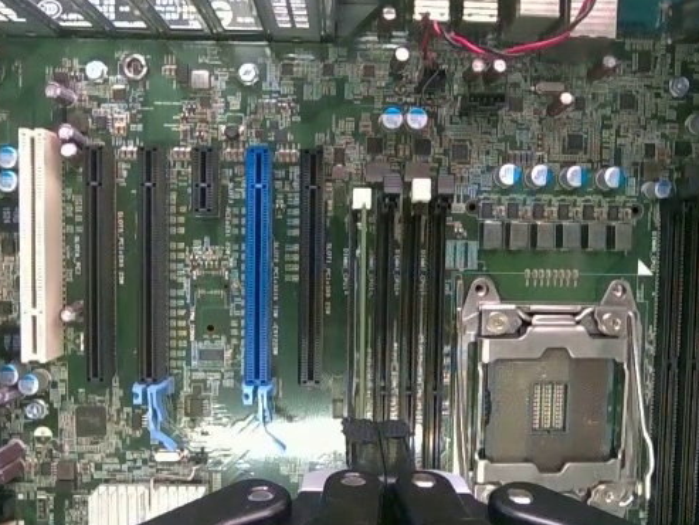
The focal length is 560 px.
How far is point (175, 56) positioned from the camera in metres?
0.216

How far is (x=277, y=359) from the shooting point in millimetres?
222

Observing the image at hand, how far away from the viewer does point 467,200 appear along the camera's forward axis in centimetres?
22.1

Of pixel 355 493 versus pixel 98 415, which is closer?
pixel 355 493

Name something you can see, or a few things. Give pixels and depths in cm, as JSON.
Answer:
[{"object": "square silver processor socket", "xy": [549, 407], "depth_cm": 22.3}]

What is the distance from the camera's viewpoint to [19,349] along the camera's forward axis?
8.52 inches

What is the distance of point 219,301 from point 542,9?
159mm

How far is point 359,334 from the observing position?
0.221 metres

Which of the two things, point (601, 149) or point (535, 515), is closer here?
point (535, 515)

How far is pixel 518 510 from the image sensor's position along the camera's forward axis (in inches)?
3.79

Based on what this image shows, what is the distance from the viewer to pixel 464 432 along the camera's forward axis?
0.732ft

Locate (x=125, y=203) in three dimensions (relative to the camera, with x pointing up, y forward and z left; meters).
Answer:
(0.023, 0.218, 0.088)

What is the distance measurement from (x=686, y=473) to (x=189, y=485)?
201 millimetres

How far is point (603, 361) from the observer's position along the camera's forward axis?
0.222 metres

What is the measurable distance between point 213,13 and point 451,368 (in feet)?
0.520

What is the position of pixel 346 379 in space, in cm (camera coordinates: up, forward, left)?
(-4.7, 22.2, 0.1)

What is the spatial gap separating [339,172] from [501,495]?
144mm

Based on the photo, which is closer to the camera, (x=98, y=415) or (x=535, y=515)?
(x=535, y=515)
